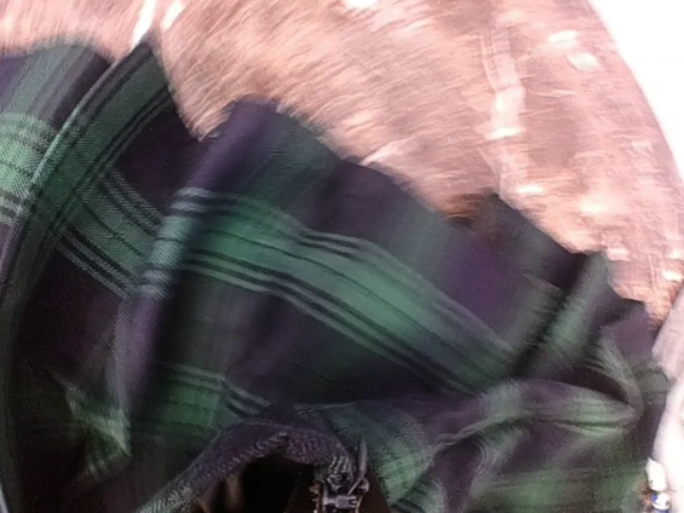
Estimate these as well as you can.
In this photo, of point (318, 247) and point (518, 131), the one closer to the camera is point (318, 247).
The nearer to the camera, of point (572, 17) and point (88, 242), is point (88, 242).
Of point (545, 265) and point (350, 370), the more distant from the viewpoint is point (545, 265).
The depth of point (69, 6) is 16.3 centimeters.
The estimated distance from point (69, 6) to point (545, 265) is 32.7 centimeters.
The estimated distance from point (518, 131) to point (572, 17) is 14.6 centimeters.
